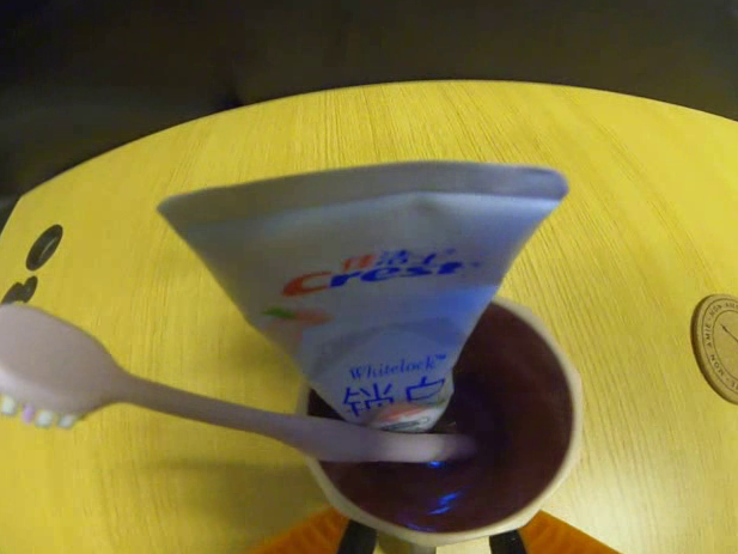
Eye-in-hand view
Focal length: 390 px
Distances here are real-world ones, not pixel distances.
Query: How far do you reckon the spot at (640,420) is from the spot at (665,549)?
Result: Approx. 9.6 centimeters.
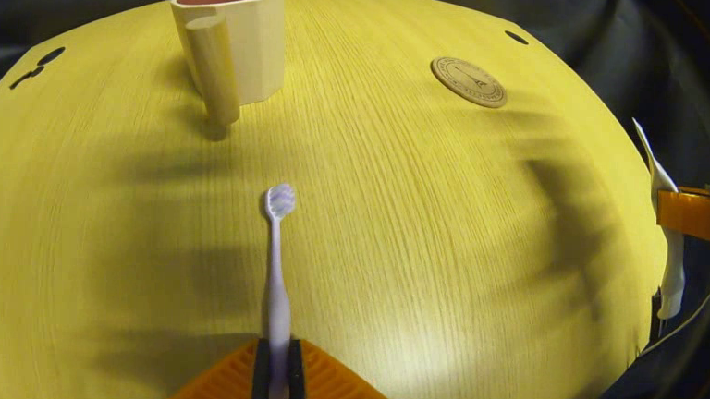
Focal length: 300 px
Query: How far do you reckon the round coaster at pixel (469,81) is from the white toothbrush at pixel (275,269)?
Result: Approx. 29.0 centimeters.
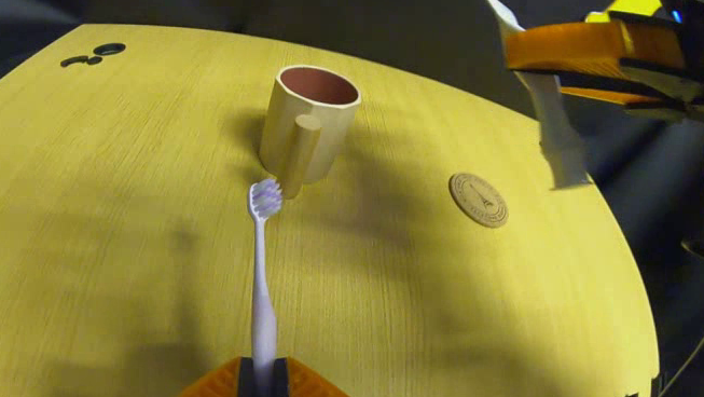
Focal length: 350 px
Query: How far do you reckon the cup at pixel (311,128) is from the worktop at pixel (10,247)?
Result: Approx. 25.5 centimeters.
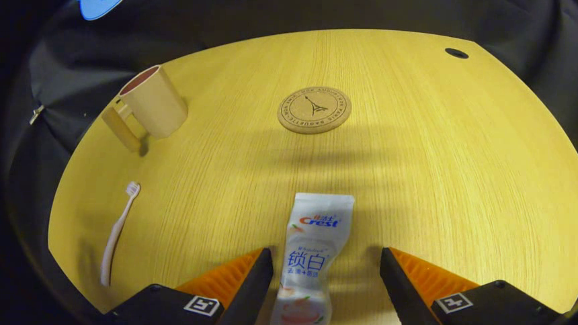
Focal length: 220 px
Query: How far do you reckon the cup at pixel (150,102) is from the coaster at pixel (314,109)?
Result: Approx. 23.1 centimeters.
